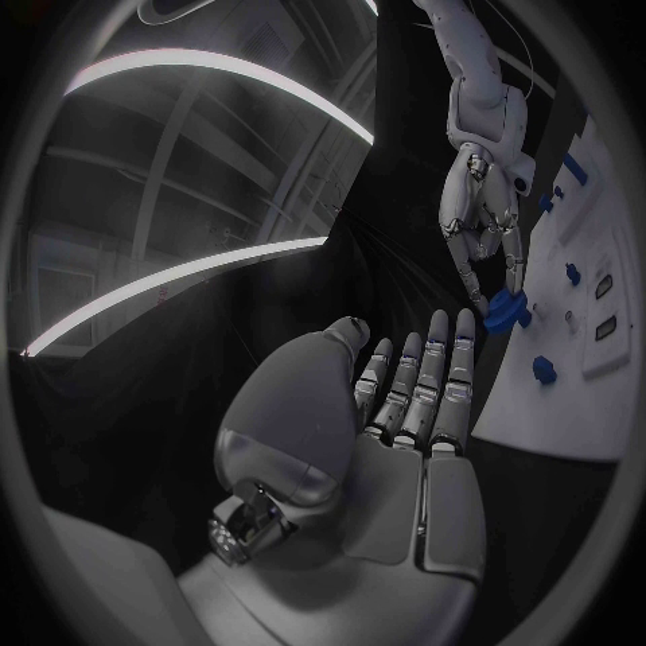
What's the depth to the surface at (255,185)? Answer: Estimated at 197.4 cm.
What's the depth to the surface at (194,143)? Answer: Estimated at 114.6 cm.
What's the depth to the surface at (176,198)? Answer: Estimated at 136.6 cm.
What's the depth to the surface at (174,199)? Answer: Estimated at 134.9 cm.
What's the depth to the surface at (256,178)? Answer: Estimated at 192.7 cm.
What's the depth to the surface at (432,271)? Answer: Estimated at 110.3 cm.
